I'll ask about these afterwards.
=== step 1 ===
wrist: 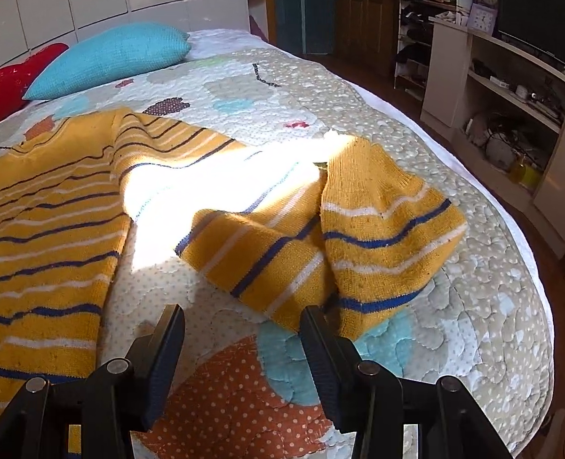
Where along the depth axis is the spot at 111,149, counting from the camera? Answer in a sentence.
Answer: The spot at 111,149 sits 26.8 cm from the camera.
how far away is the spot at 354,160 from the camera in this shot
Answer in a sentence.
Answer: The estimated depth of the spot at 354,160 from the camera is 19.6 cm.
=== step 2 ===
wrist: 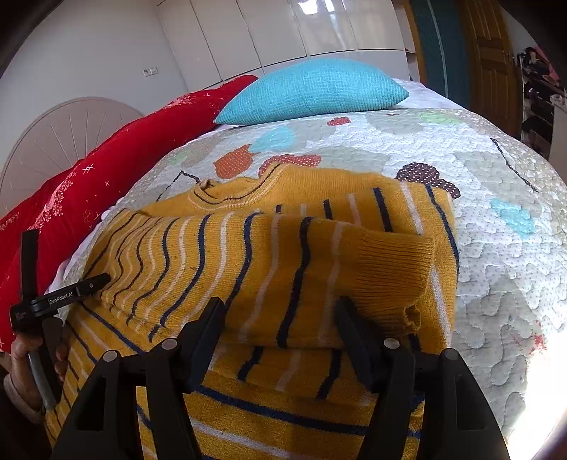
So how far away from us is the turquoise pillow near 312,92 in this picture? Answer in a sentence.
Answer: The camera is separated from the turquoise pillow near 312,92 by 36.7 cm.
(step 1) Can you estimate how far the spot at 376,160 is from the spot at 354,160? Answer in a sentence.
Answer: Between the spot at 354,160 and the spot at 376,160, the distance is 2.5 cm.
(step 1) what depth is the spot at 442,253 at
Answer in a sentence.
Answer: The z-distance from the camera to the spot at 442,253 is 16.2 cm.
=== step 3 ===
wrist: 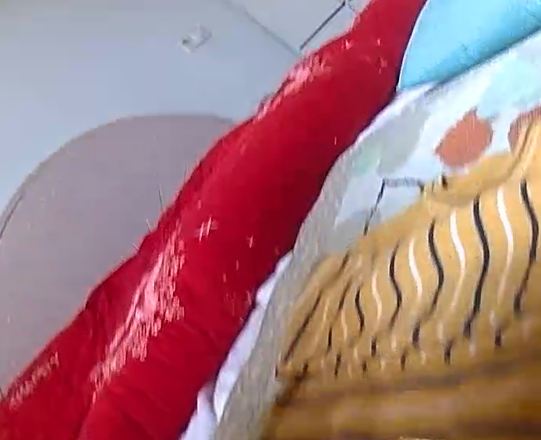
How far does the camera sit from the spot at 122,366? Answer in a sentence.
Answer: The camera's distance to the spot at 122,366 comes out to 69.3 cm.
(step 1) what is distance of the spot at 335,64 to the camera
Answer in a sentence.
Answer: From the lens, the spot at 335,64 is about 260.3 cm away.
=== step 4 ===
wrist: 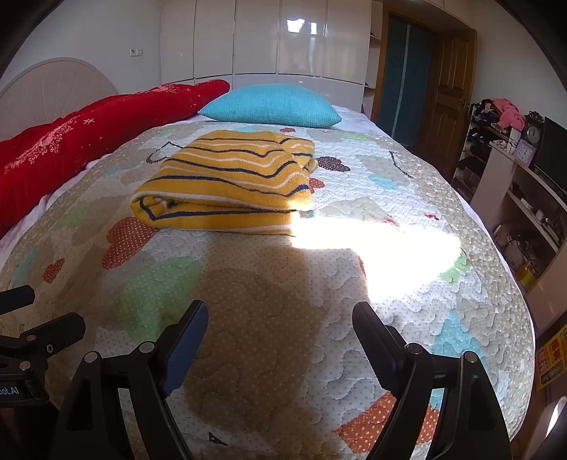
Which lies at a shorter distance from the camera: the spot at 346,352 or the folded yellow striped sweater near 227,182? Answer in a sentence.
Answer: In this photo, of the spot at 346,352 and the folded yellow striped sweater near 227,182, the one closer to the camera is the spot at 346,352.
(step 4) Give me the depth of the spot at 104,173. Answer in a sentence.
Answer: The camera sees the spot at 104,173 at a depth of 36.2 cm.
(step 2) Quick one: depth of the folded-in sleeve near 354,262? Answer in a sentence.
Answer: The distance from the camera to the folded-in sleeve near 354,262 is 11.6 cm.
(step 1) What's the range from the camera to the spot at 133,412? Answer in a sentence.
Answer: Along the camera's viewing axis, the spot at 133,412 is 5.7 cm out.
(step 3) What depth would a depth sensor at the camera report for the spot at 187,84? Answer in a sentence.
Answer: The estimated depth of the spot at 187,84 from the camera is 211.3 cm.
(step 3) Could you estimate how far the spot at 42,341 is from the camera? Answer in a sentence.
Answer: The camera's distance to the spot at 42,341 comes out to 137.8 cm.
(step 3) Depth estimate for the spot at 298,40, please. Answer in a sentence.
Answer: The camera is separated from the spot at 298,40 by 253.4 cm.
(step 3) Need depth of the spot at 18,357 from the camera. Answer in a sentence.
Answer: From the lens, the spot at 18,357 is about 132.1 cm away.
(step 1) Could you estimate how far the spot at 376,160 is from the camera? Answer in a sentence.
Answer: Relative to the camera, the spot at 376,160 sits at a depth of 20.9 cm.
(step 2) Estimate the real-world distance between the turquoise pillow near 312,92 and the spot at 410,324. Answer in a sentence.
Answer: The real-world distance between the turquoise pillow near 312,92 and the spot at 410,324 is approximately 45.0 cm.
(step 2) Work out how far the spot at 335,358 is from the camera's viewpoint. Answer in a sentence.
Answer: The spot at 335,358 lies at roughly 9.7 cm from the camera.
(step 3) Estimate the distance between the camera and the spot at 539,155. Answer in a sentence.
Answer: The camera is separated from the spot at 539,155 by 32.0 cm.
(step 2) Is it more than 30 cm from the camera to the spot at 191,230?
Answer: No
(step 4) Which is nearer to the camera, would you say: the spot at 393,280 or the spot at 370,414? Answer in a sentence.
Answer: Looking at the spot at 393,280 and the spot at 370,414, what sits nearer the lens is the spot at 370,414.
